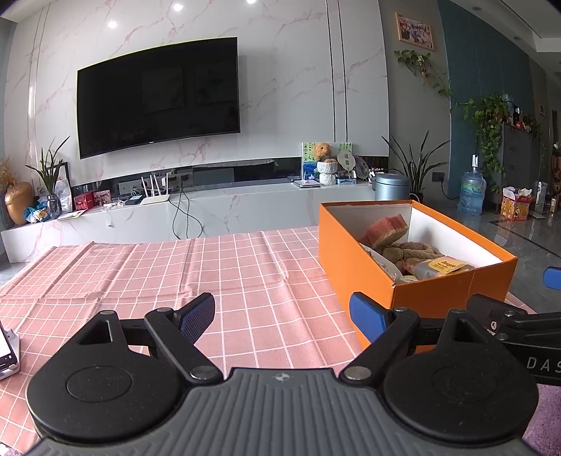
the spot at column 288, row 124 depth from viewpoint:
170.2 cm.
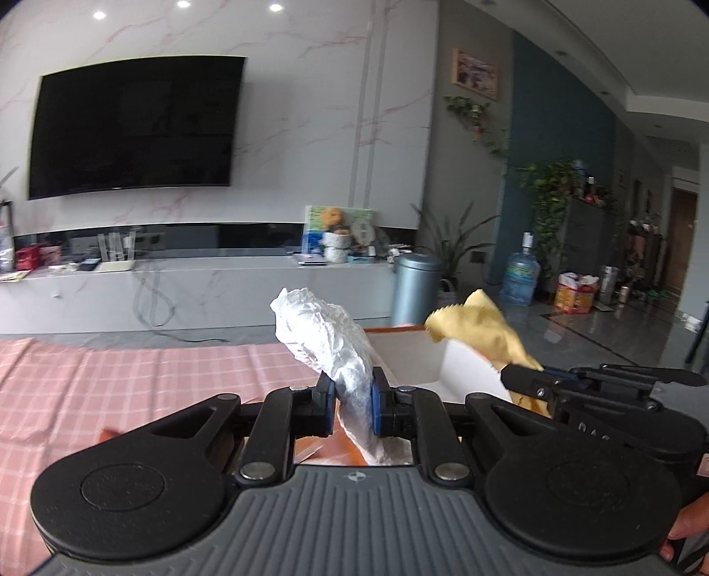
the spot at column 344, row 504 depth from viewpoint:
5.1 cm.
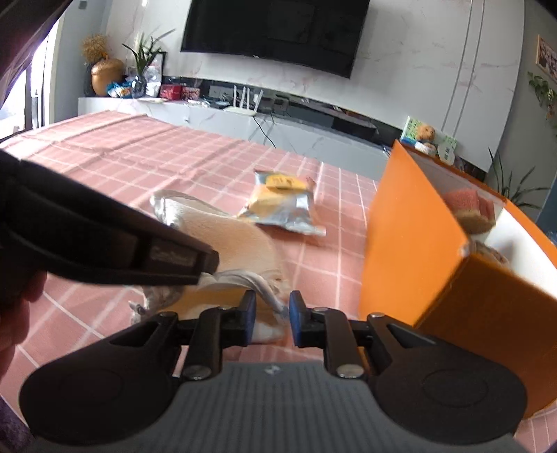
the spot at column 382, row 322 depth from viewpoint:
9.2 cm.
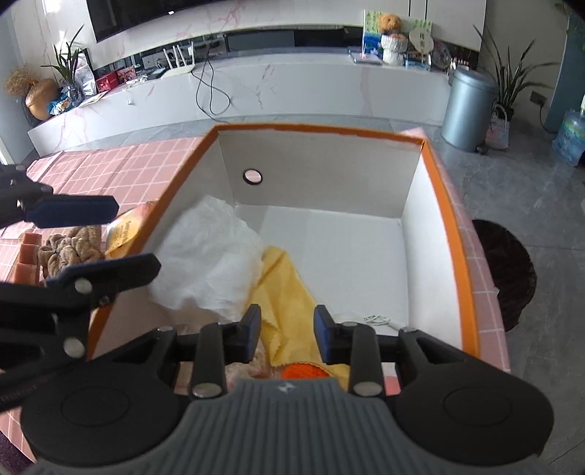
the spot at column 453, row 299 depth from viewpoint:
14.6 cm.
